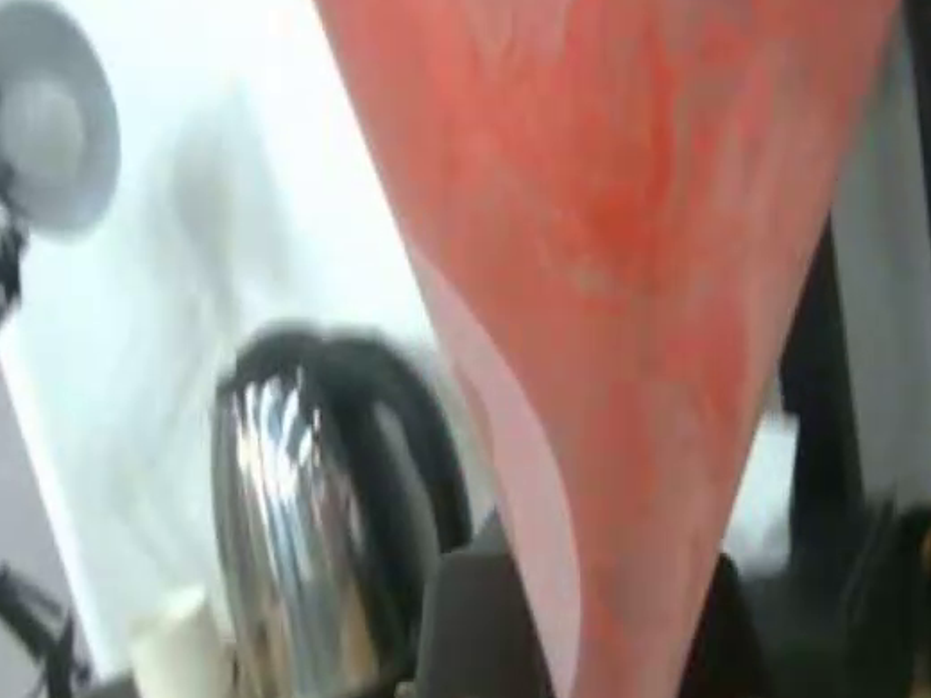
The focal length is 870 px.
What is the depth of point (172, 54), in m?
0.754
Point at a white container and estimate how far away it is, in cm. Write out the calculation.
Location: (181, 655)
Edge pixels: (138, 697), (233, 670)
Size in pixels = √((233 − 138)² + (697 − 670)²) = 99 px
Physical size ≈ 7.4 cm
Depth = focal length × physical size ÷ size in pixels = 870 × 7.4 ÷ 99 = 65.0 cm
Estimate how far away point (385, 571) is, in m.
0.645
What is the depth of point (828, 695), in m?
0.423
